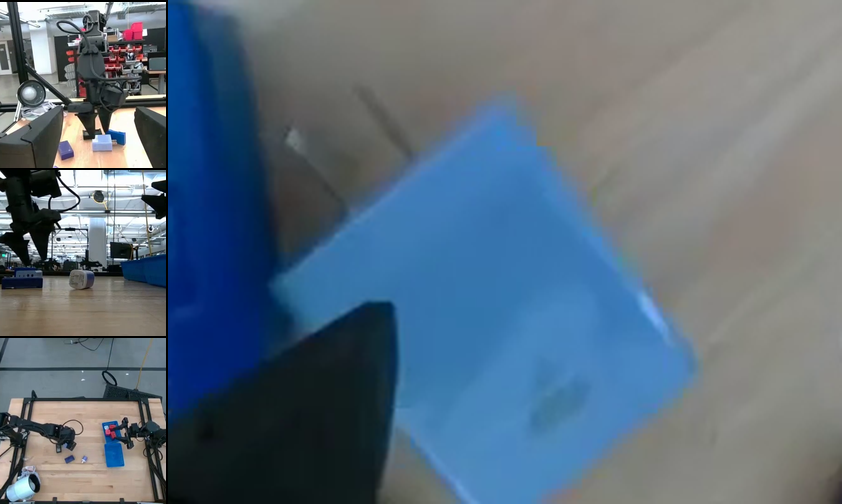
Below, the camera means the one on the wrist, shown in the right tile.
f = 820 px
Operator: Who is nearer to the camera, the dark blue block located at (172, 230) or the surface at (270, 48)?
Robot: The dark blue block located at (172, 230).
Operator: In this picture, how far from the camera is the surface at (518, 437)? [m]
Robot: Approx. 0.128 meters.
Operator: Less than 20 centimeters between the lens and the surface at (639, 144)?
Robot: Yes.
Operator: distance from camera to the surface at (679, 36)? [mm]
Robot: Approx. 146 millimeters.
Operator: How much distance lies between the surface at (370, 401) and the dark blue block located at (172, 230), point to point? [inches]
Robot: Approx. 1.3 inches.
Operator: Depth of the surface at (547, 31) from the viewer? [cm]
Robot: Approx. 14.3 centimeters.
